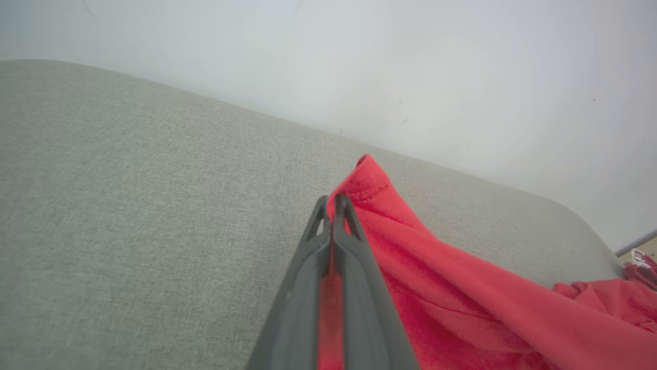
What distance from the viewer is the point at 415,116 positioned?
21.51 inches

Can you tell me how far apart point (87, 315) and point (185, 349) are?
0.06m

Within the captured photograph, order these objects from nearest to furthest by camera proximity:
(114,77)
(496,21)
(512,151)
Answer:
1. (114,77)
2. (496,21)
3. (512,151)

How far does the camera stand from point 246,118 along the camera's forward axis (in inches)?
12.93

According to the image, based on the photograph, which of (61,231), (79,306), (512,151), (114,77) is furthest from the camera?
(512,151)

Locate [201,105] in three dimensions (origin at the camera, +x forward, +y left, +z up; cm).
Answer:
(31.5, 16.3, 11.5)

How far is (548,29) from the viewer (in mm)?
432

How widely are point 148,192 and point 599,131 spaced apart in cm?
92.1

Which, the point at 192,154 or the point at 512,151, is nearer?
the point at 192,154

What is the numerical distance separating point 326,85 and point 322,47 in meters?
0.07

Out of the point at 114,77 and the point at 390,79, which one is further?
the point at 390,79

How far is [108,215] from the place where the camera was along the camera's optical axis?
173mm

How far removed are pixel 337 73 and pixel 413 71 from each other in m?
0.15

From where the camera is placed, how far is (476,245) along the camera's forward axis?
30.5cm

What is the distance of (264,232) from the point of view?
8.13 inches

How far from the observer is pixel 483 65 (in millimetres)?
476

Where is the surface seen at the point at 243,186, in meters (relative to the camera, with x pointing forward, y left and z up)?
(0.233, 0.080, 0.008)

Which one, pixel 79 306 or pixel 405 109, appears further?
pixel 405 109

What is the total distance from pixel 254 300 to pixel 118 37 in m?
0.52

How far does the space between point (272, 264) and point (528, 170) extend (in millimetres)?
764

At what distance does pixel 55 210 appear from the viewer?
0.531ft

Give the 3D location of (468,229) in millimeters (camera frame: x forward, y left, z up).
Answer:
(325, -184, -46)

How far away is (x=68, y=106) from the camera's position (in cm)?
23.2
